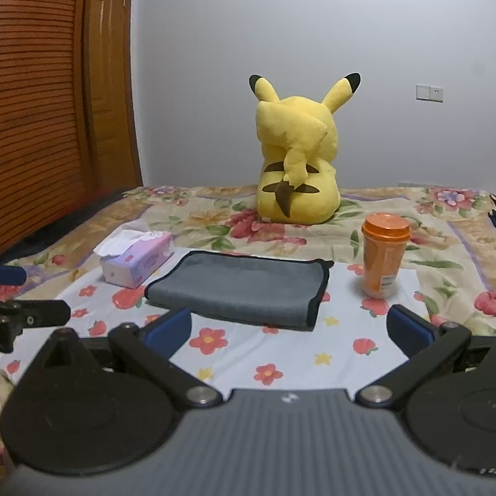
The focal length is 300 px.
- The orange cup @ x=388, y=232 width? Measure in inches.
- Looks like 2.6 in.
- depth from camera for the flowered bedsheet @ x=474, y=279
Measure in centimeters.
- The depth is 55.9 cm.
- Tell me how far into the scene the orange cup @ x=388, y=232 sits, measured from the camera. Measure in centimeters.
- Approximately 44.7 cm.
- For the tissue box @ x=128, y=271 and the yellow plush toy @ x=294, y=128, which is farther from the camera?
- The yellow plush toy is the farther one.
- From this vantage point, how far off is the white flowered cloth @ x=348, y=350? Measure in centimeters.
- Depth: 39.5 cm.
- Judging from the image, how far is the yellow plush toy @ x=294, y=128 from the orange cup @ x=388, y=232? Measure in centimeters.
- Around 42.1 cm, point to point.
